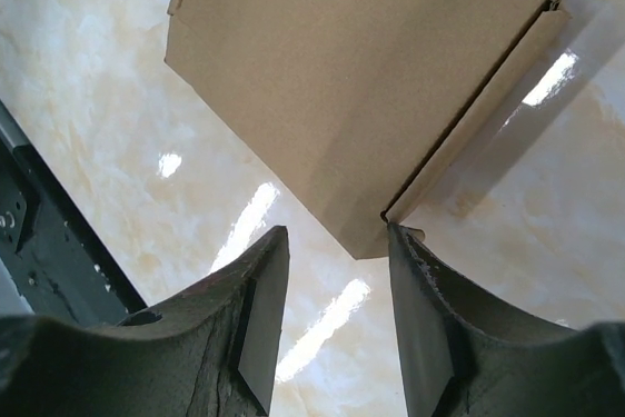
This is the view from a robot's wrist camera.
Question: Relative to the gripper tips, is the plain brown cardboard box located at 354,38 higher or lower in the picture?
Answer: Higher.

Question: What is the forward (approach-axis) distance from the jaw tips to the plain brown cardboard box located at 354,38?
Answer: Approx. 1.8 inches.

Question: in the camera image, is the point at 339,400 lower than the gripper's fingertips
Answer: Yes.

